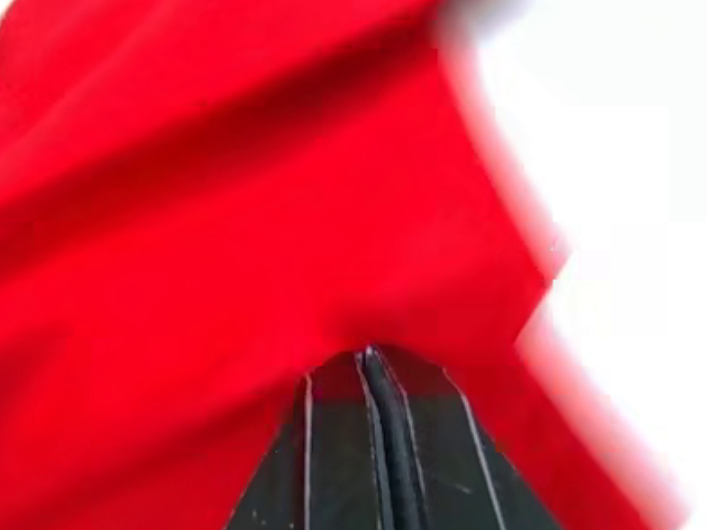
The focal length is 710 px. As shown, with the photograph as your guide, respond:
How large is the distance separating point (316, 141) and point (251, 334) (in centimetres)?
3.4

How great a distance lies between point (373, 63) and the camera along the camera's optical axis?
118 mm

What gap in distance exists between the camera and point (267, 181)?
0.359 ft

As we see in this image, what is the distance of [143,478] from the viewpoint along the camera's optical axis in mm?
89

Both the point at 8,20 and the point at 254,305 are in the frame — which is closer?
the point at 254,305

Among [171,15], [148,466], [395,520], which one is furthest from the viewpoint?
[171,15]

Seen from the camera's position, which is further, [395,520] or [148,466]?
[148,466]

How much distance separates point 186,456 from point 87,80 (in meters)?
0.063

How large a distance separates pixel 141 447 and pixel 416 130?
0.063 meters

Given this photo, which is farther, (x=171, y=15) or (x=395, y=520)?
(x=171, y=15)

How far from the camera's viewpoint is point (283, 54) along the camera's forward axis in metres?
0.114

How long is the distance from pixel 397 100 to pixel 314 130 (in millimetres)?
15

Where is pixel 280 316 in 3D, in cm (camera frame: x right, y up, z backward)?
(-1.0, -0.7, -9.9)

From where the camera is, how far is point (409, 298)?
98 mm

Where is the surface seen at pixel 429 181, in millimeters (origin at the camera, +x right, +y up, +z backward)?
(11, 13, -108)

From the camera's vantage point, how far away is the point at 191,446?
9.1 cm

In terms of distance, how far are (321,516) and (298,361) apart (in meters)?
0.035

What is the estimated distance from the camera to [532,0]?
0.148 metres

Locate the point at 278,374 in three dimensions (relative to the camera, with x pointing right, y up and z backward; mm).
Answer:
(-10, -15, -94)

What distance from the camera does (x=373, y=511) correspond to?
0.061 metres

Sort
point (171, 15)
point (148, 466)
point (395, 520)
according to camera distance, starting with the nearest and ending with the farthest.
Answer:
point (395, 520) < point (148, 466) < point (171, 15)

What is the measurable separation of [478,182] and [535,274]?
0.017 m

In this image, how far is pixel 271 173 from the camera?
110 millimetres
